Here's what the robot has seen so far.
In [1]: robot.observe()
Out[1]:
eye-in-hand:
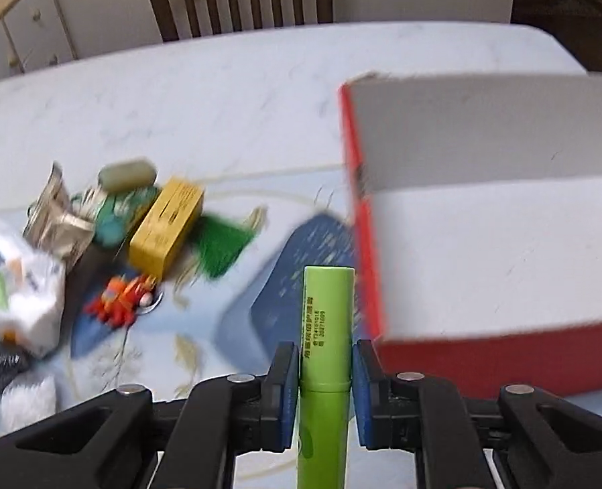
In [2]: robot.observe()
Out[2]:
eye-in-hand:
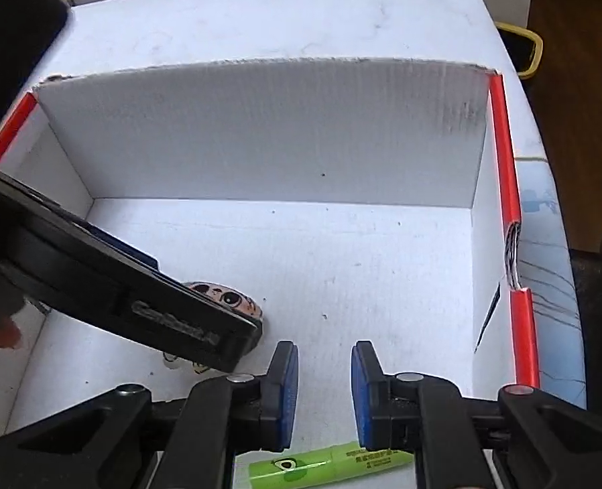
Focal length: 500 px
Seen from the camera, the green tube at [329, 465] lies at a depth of 8.4 inches.
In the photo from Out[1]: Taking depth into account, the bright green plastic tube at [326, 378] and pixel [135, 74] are 22.8 inches apart.
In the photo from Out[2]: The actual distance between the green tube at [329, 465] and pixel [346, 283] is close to 4.2 inches.
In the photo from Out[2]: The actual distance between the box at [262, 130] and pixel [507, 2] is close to 46.0 inches.
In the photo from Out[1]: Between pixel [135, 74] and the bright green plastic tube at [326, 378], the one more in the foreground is the bright green plastic tube at [326, 378].
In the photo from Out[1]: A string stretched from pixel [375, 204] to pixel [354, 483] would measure 8.7 inches.
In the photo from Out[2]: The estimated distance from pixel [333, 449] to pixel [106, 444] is 6.8 inches.
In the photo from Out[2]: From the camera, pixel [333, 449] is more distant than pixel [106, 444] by 6.0 inches.
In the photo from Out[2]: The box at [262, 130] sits 10.9 inches from the camera.
